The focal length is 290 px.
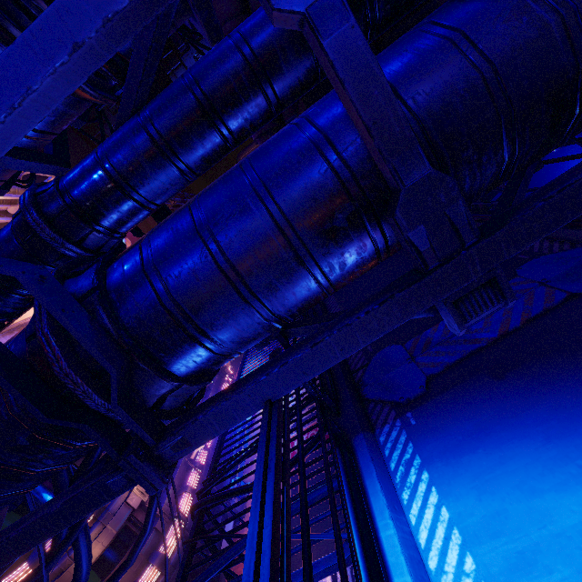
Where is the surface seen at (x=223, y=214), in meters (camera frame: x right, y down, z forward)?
(-0.46, -0.53, 1.99)

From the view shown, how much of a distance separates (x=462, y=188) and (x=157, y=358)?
248 cm

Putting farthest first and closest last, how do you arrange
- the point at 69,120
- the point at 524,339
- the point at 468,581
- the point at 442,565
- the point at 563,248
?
the point at 563,248, the point at 524,339, the point at 69,120, the point at 442,565, the point at 468,581

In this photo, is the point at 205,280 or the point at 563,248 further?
the point at 563,248

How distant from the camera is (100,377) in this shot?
2.10 m

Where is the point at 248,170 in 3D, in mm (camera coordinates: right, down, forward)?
(-299, -852, 2057)

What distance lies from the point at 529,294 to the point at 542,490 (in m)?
2.20

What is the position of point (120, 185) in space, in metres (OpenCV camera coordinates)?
(-1.49, -0.92, 2.54)

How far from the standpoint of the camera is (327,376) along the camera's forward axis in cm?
397

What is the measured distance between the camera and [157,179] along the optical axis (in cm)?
259

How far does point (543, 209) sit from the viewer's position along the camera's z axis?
5.38ft

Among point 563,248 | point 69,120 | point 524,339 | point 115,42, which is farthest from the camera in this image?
point 563,248

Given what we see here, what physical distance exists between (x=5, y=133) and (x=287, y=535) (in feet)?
8.17

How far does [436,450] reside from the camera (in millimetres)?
2496

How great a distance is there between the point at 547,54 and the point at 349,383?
343 cm

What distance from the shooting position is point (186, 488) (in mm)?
18156

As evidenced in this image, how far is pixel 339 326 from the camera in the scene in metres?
1.86

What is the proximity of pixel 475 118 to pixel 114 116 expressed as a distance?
92.1 m

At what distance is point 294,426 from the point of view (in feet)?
82.6

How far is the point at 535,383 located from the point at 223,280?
2716 mm

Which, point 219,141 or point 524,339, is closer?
point 219,141

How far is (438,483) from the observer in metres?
2.27
